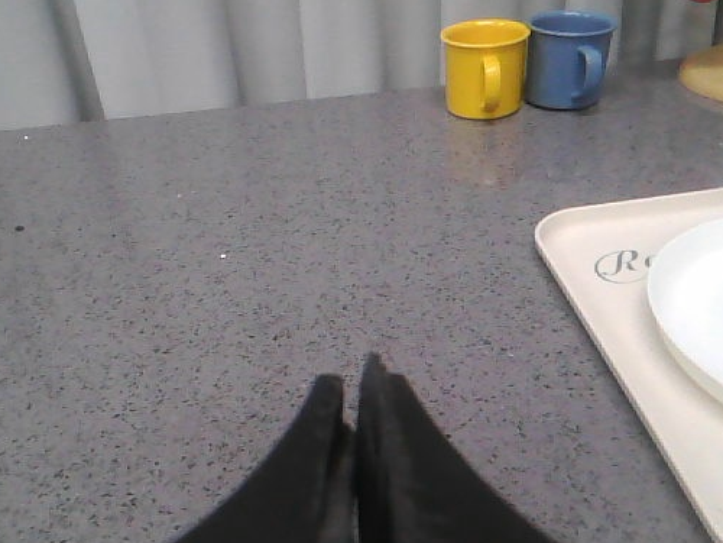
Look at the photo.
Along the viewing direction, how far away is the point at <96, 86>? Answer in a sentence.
The camera's distance to the point at <96, 86> comes out to 27.5 inches.

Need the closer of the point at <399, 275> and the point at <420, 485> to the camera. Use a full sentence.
For the point at <399, 275> versus the point at <420, 485>, closer to the camera is the point at <420, 485>.

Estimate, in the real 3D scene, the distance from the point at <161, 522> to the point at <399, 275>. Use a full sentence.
The vector from the point at <161, 522> to the point at <399, 275> has a length of 7.9 inches.

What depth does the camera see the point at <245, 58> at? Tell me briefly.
The camera depth at the point at <245, 58> is 27.4 inches.

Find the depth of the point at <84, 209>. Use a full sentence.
The camera sees the point at <84, 209> at a depth of 21.3 inches.

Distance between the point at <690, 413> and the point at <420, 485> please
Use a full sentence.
A string stretched from the point at <690, 413> to the point at <420, 485> would measure 11.1 inches.

